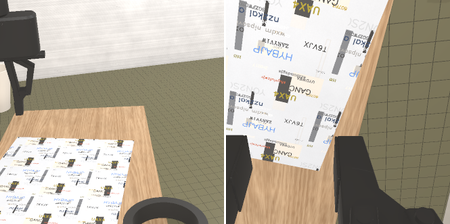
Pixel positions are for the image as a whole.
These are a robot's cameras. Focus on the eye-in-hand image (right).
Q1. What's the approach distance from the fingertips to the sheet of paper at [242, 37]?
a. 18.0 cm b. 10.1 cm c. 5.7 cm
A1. b.

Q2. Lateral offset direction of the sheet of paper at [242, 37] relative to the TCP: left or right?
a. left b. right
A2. a.

